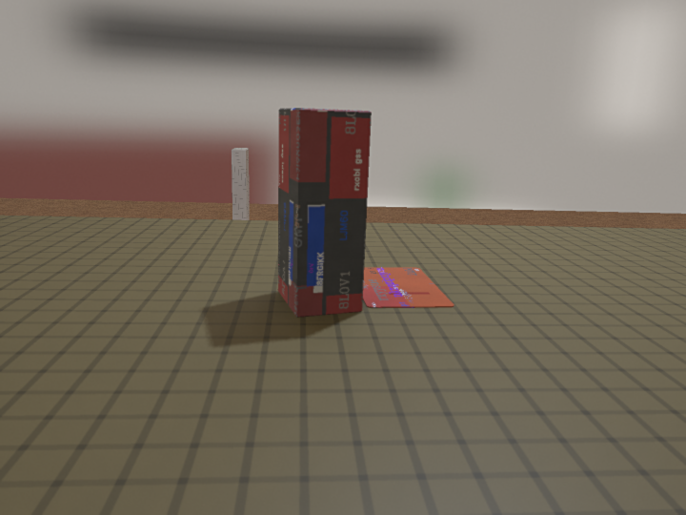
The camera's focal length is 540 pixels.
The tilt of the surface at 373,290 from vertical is 90 degrees.
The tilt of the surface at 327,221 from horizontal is 90 degrees.
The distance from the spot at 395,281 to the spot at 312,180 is 11.7 centimeters.
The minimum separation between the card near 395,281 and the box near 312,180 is 0.6 centimeters.
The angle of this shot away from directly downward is 75 degrees.
